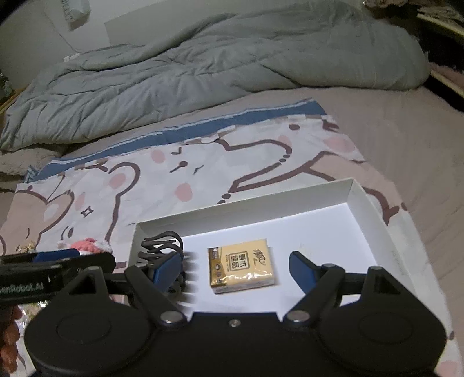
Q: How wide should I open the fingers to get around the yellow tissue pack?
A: 2.8 inches.
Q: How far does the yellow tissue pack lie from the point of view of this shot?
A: 9.4 inches.
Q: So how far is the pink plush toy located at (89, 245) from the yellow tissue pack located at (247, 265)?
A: 9.4 inches.
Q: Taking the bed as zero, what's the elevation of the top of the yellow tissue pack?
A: 1.1 inches.
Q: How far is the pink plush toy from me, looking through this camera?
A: 10.6 inches.
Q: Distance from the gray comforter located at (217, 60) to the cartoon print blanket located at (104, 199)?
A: 20.1 inches.
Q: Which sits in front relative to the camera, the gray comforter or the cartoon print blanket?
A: The cartoon print blanket.
